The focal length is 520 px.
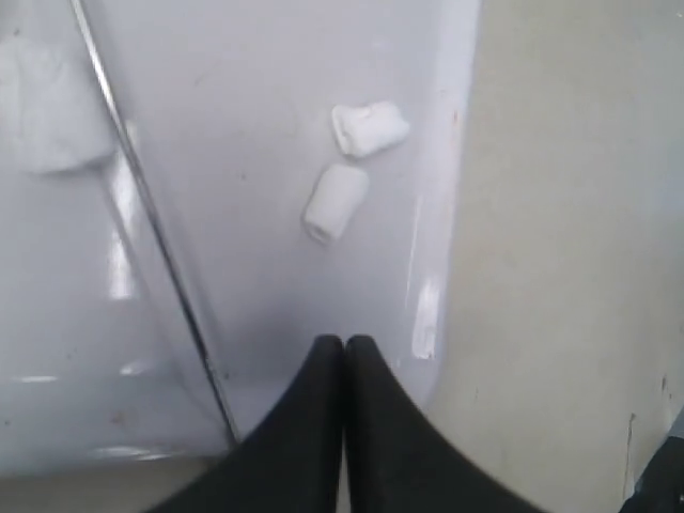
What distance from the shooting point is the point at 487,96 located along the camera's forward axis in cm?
28.4

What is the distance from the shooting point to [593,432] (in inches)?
14.87

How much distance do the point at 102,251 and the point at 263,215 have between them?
0.052m

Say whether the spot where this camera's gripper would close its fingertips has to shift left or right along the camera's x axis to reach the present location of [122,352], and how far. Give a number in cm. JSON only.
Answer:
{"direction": "left", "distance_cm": 5.9}

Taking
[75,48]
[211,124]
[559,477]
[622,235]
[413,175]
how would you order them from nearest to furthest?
[75,48]
[211,124]
[413,175]
[559,477]
[622,235]

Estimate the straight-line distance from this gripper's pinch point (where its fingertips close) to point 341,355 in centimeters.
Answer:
1.8

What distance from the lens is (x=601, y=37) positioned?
1.344 feet

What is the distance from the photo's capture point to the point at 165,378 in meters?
0.148

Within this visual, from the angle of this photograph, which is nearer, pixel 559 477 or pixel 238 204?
pixel 238 204

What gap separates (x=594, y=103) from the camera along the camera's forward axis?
0.395 m

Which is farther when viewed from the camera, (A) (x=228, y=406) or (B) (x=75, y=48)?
(A) (x=228, y=406)

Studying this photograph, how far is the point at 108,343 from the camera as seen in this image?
0.451 feet

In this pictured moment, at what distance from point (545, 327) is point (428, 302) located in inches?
5.27

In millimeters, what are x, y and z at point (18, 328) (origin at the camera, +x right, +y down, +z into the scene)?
(-75, 22, 123)

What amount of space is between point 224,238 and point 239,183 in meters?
0.018

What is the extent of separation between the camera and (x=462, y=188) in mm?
262

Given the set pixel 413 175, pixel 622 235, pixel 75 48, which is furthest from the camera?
pixel 622 235

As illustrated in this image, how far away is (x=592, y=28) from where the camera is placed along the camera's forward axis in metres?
0.397

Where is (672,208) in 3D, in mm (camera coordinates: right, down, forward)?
(343, -24, 548)

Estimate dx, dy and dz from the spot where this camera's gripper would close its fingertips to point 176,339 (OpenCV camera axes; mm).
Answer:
(-48, -1, 31)

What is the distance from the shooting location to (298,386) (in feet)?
0.299

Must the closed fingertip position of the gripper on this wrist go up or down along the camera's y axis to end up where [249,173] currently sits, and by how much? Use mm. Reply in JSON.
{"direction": "up", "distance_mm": 51}

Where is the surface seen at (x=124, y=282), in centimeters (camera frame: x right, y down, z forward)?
(-5.7, 1.3, 14.0)

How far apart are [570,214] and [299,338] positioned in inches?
9.78

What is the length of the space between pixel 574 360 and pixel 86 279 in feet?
1.060

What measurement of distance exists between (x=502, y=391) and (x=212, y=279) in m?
0.194
